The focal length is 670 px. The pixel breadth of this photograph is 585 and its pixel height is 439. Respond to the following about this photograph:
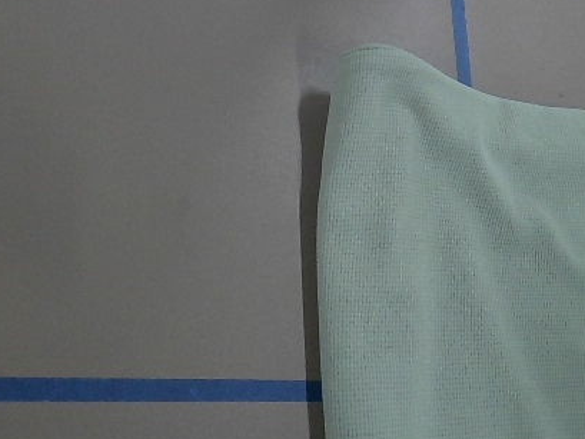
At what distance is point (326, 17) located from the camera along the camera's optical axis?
39.0 cm

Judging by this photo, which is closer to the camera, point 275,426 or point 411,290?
point 275,426

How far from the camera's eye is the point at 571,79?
446mm

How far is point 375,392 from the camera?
0.335 m

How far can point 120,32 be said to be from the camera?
1.124 feet

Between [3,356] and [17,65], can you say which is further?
[17,65]

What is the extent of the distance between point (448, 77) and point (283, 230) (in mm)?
137

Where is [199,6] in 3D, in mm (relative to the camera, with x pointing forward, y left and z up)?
(362, 52, 118)

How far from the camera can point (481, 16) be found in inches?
16.97

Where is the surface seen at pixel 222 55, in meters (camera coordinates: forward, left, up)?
(0.360, 0.038, 0.090)

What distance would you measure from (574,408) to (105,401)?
9.95 inches

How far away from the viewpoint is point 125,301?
1.024 feet

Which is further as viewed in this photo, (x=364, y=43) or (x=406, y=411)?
(x=364, y=43)

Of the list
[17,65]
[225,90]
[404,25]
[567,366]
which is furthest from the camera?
[404,25]

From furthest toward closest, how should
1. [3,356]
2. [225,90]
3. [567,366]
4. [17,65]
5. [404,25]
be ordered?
1. [404,25]
2. [567,366]
3. [225,90]
4. [17,65]
5. [3,356]

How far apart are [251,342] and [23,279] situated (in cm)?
11.0

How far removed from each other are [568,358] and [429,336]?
91 mm

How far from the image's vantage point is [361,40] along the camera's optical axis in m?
0.395

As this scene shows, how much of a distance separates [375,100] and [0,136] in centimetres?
19.1

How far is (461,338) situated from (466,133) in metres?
0.118

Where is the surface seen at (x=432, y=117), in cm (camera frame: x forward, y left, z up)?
(37.8, -8.0, 5.8)

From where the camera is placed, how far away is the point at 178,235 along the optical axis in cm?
32.8

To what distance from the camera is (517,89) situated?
42.7 centimetres
